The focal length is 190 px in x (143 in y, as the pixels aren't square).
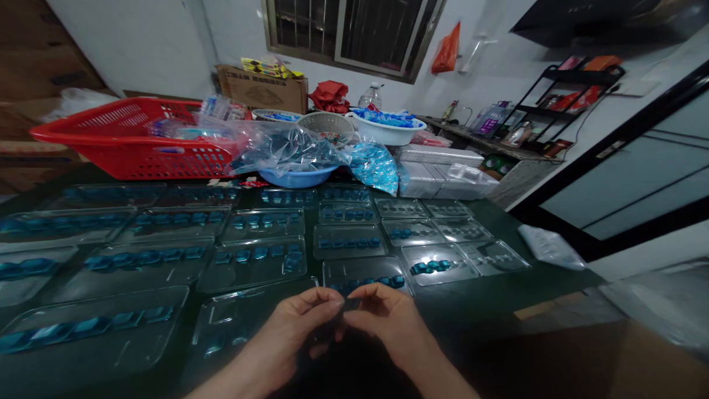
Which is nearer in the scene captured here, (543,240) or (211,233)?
(211,233)

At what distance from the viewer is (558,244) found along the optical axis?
0.475m

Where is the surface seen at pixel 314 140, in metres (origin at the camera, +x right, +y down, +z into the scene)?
(-0.106, -0.216, 0.516)

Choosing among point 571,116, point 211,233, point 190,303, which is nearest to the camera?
point 190,303

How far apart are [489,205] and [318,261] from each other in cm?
72.1

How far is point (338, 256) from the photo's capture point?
0.374 meters

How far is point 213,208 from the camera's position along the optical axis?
0.448 meters

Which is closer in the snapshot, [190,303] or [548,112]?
[190,303]

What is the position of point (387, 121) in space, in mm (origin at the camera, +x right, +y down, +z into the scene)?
(110, -344, 604)

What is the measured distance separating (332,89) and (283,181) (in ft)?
3.320

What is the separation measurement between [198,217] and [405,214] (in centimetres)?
48.7

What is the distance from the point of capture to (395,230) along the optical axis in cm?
46.4

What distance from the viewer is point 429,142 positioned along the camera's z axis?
0.791m

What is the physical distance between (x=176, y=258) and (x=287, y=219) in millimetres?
194

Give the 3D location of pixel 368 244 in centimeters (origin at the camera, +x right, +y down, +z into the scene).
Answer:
(3.3, 13.2, 41.3)

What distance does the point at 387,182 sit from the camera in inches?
23.99

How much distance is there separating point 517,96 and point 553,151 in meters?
0.620

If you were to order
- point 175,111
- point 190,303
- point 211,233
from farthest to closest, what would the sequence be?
point 175,111 > point 211,233 > point 190,303

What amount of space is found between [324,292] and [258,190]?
42.4 centimetres

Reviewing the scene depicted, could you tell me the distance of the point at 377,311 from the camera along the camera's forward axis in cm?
24.4

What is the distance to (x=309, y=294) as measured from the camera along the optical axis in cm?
23.3

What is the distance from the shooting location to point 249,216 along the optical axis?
44.5cm
